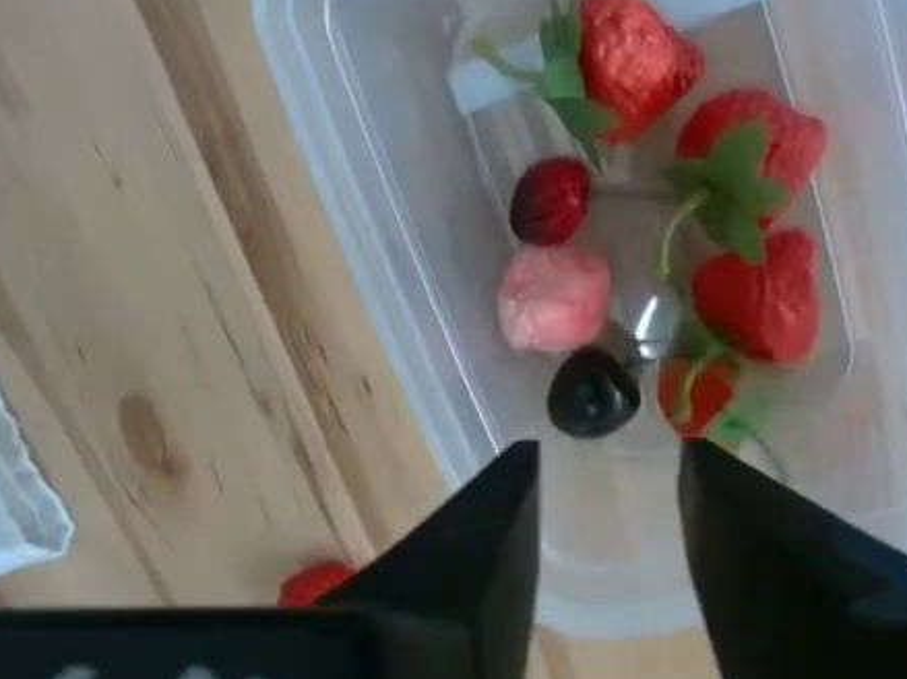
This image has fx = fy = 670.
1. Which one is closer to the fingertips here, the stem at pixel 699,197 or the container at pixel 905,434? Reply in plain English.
If you compare the stem at pixel 699,197 and the container at pixel 905,434, the one nearest the gripper jaws is the stem.
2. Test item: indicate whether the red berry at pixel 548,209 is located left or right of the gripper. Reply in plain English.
The red berry at pixel 548,209 lies to the gripper's left.
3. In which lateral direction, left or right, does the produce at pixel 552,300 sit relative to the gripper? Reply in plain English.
Relative to the gripper, the produce at pixel 552,300 is on the left.
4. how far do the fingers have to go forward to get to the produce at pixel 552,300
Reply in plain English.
For the fingertips to be even with the produce at pixel 552,300, the arm must advance 6.9 centimetres.
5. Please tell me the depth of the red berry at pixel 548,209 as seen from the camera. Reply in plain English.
The estimated depth of the red berry at pixel 548,209 from the camera is 16.9 centimetres.
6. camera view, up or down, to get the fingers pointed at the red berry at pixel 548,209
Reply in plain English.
Per the wrist feed, pointing the jaws at the red berry at pixel 548,209 needs a move up.
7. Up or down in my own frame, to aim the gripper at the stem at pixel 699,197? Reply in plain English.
In the gripper's own frame, pointing straight at the stem at pixel 699,197 requires the gripper to move up.
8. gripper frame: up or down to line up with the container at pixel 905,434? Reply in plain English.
In the tool frame, the vertical direction toward the container at pixel 905,434 is down.
